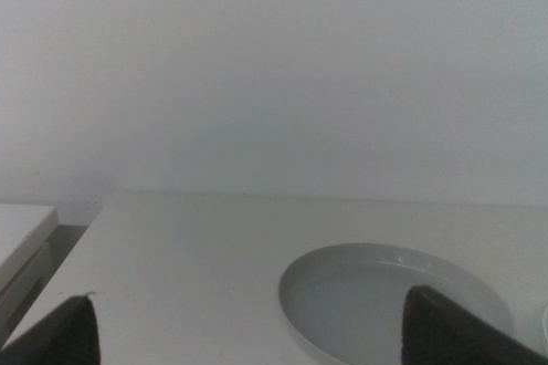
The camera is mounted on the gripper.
How much do the fingers need to go left or right to get in line with the grey bowl located at (389, 310)?
A: 13.3 cm right
B: 13.3 cm left
A
What's the forward offset of the grey bowl located at (389, 310) from the fingertips along the tool axis?
A: 12.9 cm
B: 18.9 cm
C: 27.6 cm
D: 8.9 cm
C
